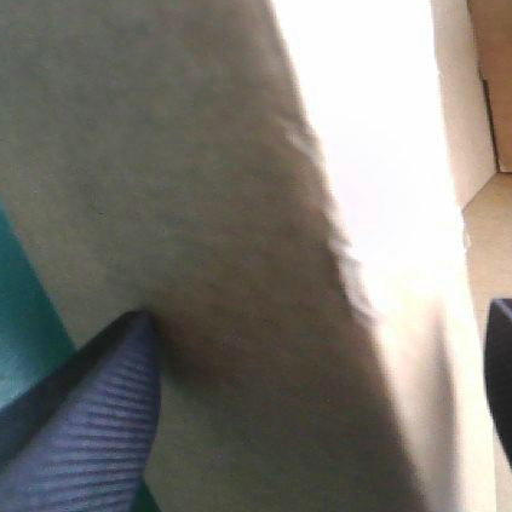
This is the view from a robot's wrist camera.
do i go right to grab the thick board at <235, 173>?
No
